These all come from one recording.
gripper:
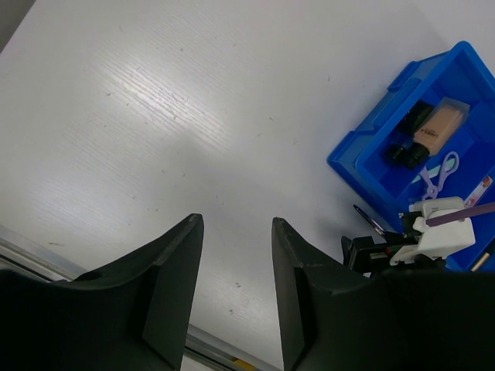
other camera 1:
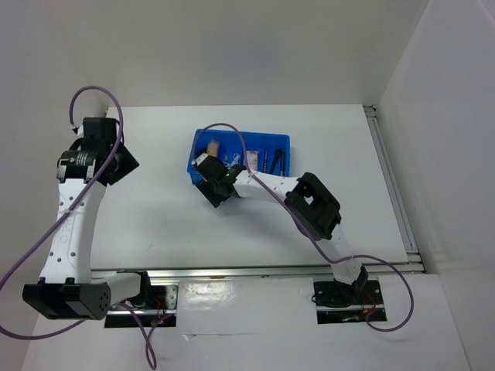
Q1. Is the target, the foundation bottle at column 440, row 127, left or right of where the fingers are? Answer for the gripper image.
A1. Right

